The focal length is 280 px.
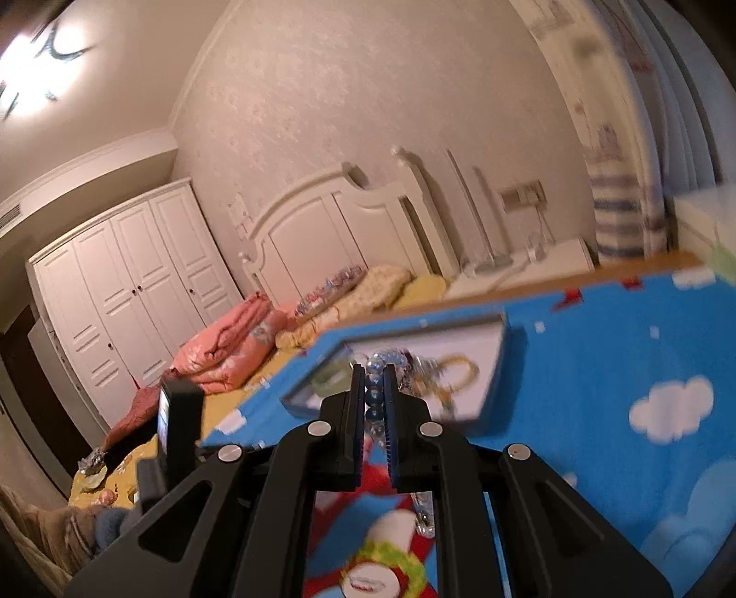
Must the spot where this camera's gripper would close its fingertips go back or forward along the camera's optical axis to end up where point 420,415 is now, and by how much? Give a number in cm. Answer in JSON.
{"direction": "back", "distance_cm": 4.2}

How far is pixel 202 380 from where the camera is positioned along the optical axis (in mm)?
1161

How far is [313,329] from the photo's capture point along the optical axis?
1.15m

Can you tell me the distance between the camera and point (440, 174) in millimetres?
1025

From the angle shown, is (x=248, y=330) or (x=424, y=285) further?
(x=248, y=330)

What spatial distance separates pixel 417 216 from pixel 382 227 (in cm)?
17.4

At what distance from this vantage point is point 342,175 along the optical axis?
3.965ft

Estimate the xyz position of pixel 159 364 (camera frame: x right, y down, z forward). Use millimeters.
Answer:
(-1689, 476, 1776)

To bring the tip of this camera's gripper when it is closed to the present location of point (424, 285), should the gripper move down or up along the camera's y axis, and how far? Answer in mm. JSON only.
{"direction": "up", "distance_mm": 112}

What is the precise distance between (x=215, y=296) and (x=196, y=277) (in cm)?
24.7

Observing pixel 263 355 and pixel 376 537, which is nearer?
pixel 376 537

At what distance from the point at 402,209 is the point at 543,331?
37.75 inches

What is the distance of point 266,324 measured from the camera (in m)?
1.34

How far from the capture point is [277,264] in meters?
1.82

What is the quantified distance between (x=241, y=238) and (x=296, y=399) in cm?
194.9

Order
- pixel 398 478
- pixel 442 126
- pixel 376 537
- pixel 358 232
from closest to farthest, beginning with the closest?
pixel 398 478
pixel 376 537
pixel 442 126
pixel 358 232

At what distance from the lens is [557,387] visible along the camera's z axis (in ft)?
0.70

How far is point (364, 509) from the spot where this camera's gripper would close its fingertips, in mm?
154

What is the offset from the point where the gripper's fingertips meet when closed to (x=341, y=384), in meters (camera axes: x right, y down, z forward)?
(-0.042, 0.077, 0.262)

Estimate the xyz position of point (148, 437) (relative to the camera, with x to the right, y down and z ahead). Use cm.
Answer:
(-111.2, 66.6, 98.0)

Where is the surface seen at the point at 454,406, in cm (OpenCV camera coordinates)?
(8.5, 10.3, 26.6)

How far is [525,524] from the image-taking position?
1.57 inches

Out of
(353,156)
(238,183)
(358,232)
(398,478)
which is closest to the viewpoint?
(398,478)

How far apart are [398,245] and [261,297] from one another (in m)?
0.76

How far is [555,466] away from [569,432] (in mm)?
34

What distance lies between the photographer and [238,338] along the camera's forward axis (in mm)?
1205

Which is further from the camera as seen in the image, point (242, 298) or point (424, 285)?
point (242, 298)
